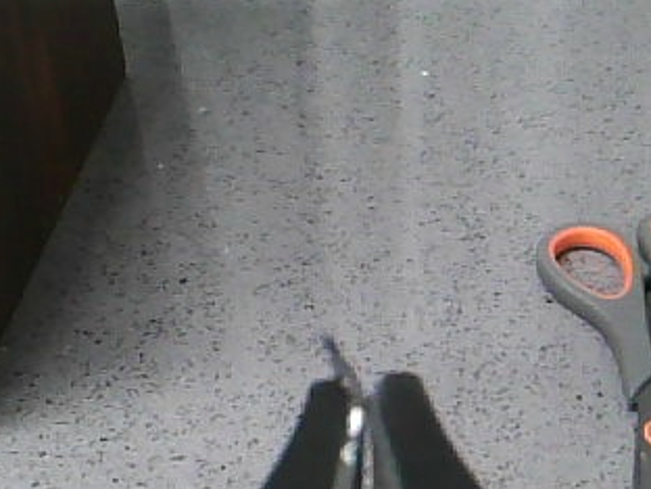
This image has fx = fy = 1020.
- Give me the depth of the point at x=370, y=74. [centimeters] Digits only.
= 53.5
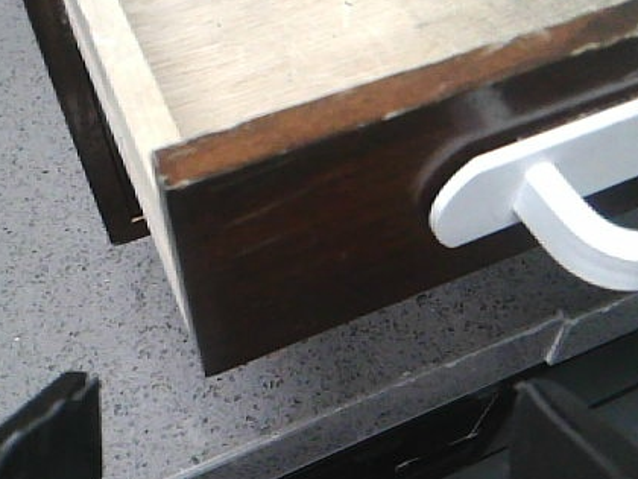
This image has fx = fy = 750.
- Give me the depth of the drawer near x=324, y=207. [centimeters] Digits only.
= 15.1
